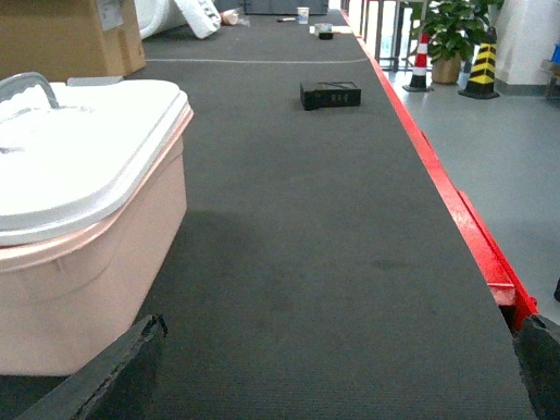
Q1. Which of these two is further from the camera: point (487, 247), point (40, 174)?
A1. point (487, 247)

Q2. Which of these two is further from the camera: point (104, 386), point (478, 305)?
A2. point (478, 305)

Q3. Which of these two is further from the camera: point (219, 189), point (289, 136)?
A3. point (289, 136)

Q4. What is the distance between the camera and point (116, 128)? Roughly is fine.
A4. 39 cm

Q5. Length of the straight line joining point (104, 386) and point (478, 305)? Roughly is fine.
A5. 41 cm

